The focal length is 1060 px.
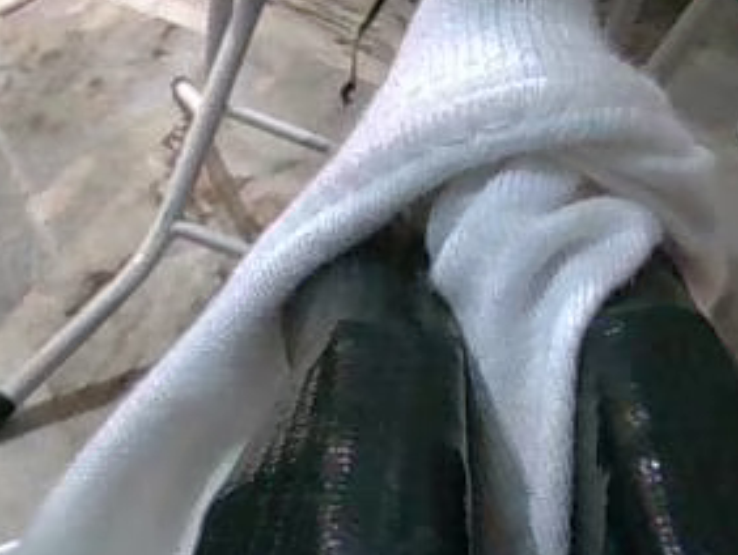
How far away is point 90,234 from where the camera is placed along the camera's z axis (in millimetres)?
1165

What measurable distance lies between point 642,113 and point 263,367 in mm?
38

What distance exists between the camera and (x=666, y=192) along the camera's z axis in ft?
0.279

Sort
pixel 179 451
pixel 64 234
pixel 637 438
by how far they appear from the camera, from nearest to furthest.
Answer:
pixel 637 438 → pixel 179 451 → pixel 64 234

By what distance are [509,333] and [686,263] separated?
0.021 metres

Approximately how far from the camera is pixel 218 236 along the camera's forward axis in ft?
3.348

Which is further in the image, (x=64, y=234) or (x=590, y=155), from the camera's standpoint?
(x=64, y=234)

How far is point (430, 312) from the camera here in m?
0.078

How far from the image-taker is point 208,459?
10.2 cm

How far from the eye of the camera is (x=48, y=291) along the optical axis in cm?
109.6

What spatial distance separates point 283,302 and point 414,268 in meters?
0.012

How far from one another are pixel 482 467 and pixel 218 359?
0.101ft

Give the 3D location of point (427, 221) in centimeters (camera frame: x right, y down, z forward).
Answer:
(0.5, -0.4, 8.3)

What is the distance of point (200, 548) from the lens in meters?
0.063

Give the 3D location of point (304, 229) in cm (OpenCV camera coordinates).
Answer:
(-0.5, -0.4, 8.5)

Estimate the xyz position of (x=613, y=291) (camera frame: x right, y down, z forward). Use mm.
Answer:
(18, 1, 78)

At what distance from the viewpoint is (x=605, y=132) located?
3.30 inches

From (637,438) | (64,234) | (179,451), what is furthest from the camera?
(64,234)

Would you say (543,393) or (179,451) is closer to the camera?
(543,393)

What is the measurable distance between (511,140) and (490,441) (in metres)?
0.024

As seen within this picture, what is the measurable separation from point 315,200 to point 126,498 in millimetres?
40

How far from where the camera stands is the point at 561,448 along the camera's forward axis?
0.070m
